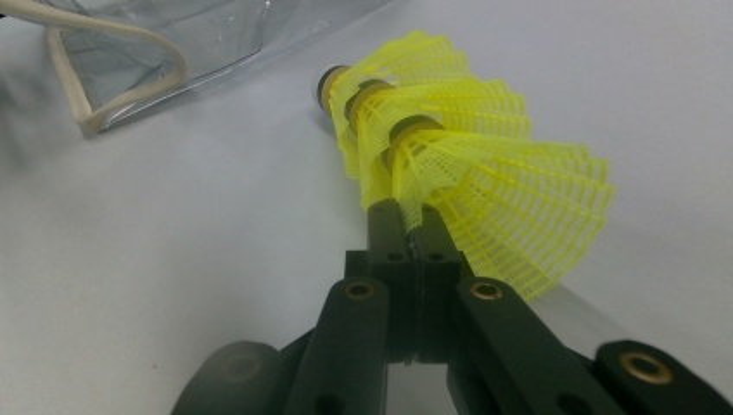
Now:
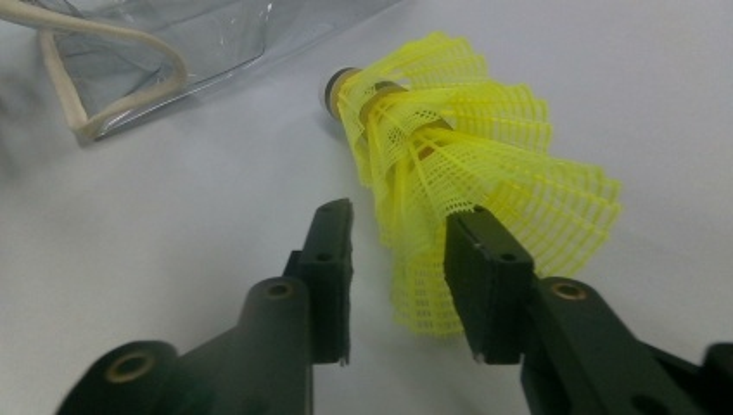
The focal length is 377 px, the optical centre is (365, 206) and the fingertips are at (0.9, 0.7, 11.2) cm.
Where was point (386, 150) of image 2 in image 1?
[371, 143]
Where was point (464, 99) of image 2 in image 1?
[447, 95]
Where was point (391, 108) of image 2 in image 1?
[378, 104]
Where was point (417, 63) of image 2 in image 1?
[403, 60]
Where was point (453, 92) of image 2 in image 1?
[434, 87]
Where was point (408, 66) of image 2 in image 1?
[395, 64]
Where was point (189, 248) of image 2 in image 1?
[187, 237]
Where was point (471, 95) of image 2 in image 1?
[451, 90]
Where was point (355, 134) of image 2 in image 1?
[341, 128]
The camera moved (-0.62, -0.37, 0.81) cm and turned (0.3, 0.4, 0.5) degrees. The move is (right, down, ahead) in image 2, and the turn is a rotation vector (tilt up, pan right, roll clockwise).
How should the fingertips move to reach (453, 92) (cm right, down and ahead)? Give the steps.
Match in image 1: (434, 87)
Lens distortion: small
With the camera's turn undone = (434, 87) rotated by (-0.3, -0.4, -0.5) degrees = (430, 89)
Shift in x = 430 − 453 = -23 px
Pixels from centre = 430 − 365 = 65 px
Depth = (focal length × move right − pixels from centre × move ahead) / shift = (377 × (-0.62) − 65 × 0.81) / (-23) = (-233.74 − 52.65) / (-23) = -286.39 / (-23) = 12.5 cm
Right of the camera = (x − centre x) × depth / focal length = (453 − 365) × 12.5 / 377 = 2.9 cm
Down from the camera = (y − centre y) × depth / focal length = (92 − 206) × 12.5 / 377 = -3.8 cm
Offset = (right, down, depth) − fingertips = (2.9, -3.8, 12.5) − (0.9, 0.7, 11.2) = (2.0, -4.5, 1.3) cm
Between the fingers? no
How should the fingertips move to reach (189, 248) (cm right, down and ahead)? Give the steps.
Match in image 1: (187, 237)
Lens distortion: small
With the camera's turn undone = (187, 237) rotated by (-0.3, -0.4, -0.5) degrees = (184, 241)
Shift in y = 241 − 248 = -7 px, too small to triangulate
Depth ≈ 15.6 cm
Right of the camera = (x − centre x) × depth / focal length = (189 − 365) × 15.6 / 377 = -7.3 cm
Down from the camera = (y − centre y) × depth / focal length = (248 − 206) × 15.6 / 377 = 1.7 cm
Offset = (right, down, depth) − fingertips = (-7.3, 1.7, 15.6) − (0.9, 0.7, 11.2) = (-8.2, 1.0, 4.4) cm
Between the fingers? no
